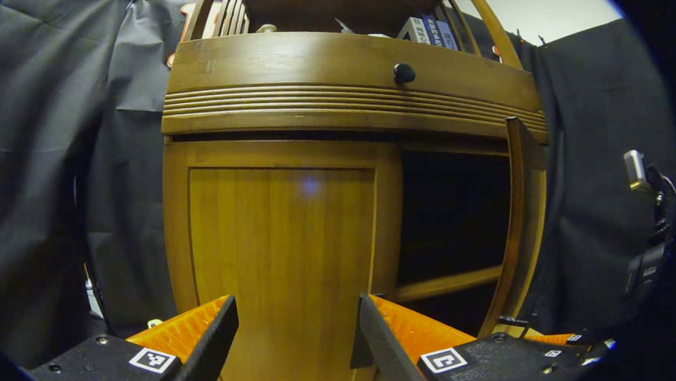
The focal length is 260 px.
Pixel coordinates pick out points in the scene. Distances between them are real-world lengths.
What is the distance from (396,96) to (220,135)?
0.203m

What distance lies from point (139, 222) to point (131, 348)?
24.54 inches

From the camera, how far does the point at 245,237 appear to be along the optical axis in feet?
0.849

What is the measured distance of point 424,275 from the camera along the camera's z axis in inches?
14.08

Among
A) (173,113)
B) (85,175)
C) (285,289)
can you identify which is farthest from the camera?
(85,175)

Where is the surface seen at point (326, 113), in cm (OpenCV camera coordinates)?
(-1.0, -9.2, 25.7)

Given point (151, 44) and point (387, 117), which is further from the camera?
point (151, 44)

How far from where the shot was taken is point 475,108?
0.285m

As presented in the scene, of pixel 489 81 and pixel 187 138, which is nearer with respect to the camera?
pixel 187 138

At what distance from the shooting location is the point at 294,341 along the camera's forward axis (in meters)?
0.280

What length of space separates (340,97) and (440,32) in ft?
1.671

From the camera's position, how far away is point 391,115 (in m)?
0.267

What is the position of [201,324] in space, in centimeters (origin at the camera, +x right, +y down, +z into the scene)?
(-6.4, 7.7, 9.7)

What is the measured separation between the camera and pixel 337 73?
0.260m

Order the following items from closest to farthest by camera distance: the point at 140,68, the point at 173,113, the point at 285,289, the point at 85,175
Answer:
the point at 173,113, the point at 285,289, the point at 85,175, the point at 140,68

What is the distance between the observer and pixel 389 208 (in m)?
0.282

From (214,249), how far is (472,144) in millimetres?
349

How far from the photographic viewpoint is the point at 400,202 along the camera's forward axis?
284 millimetres

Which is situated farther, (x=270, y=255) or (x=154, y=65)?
(x=154, y=65)

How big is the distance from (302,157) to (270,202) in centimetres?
6.3

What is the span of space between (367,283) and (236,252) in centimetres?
15.7

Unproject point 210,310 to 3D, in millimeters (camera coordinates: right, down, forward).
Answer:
(-68, 77, 114)

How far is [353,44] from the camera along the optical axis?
0.265 metres
